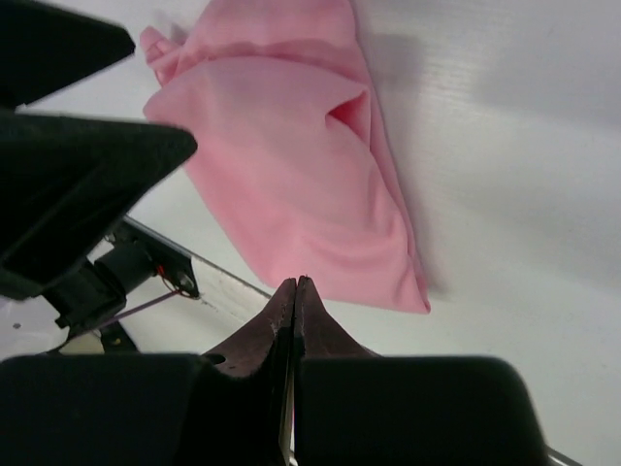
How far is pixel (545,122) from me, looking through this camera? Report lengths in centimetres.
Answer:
Around 17.5 centimetres.
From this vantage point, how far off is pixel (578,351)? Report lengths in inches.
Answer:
Around 9.3 inches.
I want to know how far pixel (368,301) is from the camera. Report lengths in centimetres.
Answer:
Estimated at 27.9 centimetres.
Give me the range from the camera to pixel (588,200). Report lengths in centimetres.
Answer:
Pixel (588,200) sits about 18.3 centimetres away.
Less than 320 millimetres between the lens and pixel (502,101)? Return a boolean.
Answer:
true
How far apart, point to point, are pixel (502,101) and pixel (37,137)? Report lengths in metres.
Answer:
Around 0.188 metres.
